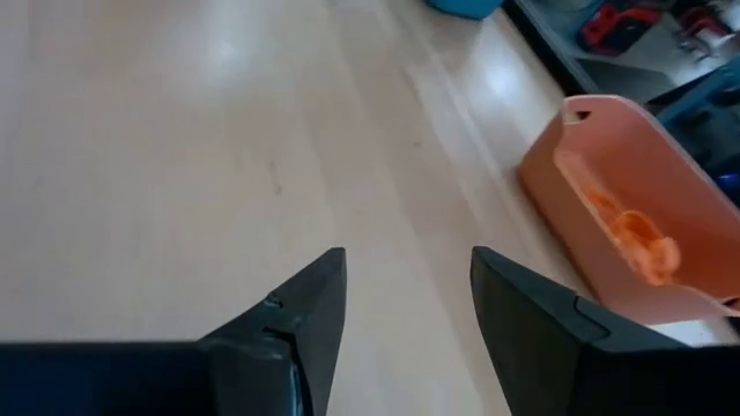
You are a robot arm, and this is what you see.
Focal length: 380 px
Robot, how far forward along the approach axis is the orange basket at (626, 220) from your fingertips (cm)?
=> 14.7 centimetres.
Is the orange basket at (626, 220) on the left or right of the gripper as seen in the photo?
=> Right.
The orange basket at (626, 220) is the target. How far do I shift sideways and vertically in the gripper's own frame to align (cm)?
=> 16.8 centimetres right, 4.4 centimetres down.
